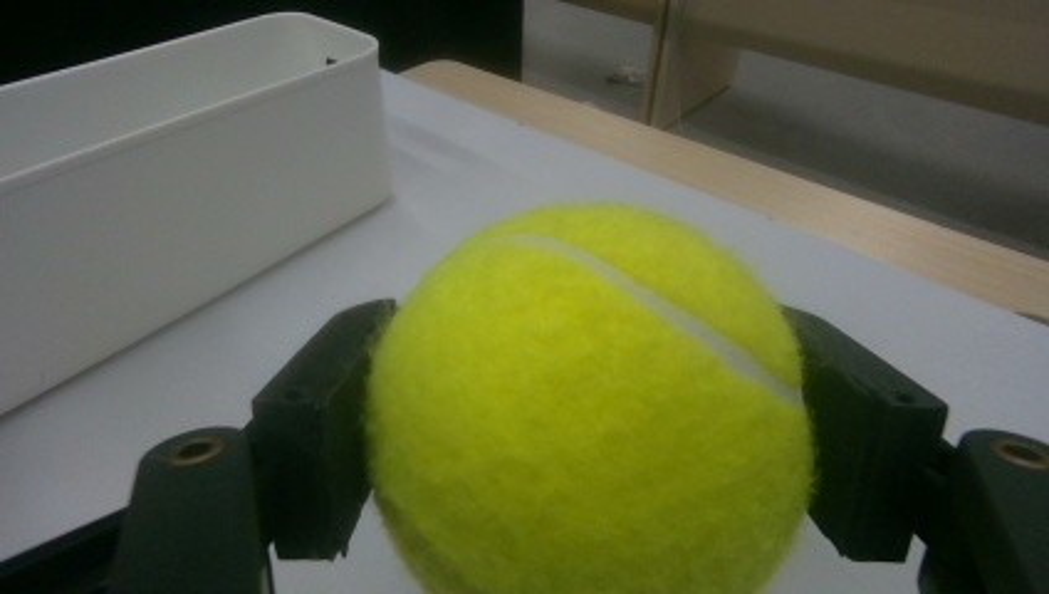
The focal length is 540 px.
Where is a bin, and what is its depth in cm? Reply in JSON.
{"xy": [186, 162], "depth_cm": 23.5}
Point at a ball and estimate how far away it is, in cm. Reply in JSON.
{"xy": [595, 409], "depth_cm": 6.2}
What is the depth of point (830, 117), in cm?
189.3
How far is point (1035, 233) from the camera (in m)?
1.473
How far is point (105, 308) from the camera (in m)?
0.237
